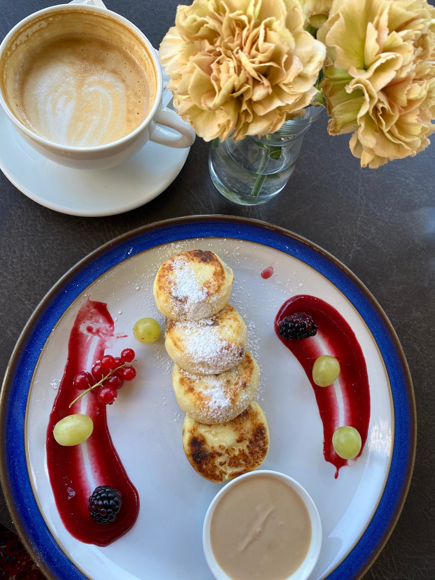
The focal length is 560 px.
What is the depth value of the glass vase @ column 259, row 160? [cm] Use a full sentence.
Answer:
The depth of the glass vase @ column 259, row 160 is 38.5 centimeters.
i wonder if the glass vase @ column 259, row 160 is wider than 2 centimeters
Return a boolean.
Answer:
True
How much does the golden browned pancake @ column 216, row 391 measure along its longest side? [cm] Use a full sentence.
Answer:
Measured end to end, the golden browned pancake @ column 216, row 391 is approximately 5.3 centimeters.
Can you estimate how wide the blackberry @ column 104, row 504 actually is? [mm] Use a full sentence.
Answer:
To grasp the blackberry @ column 104, row 504, the gripper must open about 24 millimeters.
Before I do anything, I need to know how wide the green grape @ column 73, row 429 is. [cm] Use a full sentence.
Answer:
The green grape @ column 73, row 429 measures 1.9 centimeters across.
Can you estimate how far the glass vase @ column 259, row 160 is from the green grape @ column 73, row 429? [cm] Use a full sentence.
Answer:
The estimated distance from the glass vase @ column 259, row 160 to the green grape @ column 73, row 429 is 21.5 centimeters.
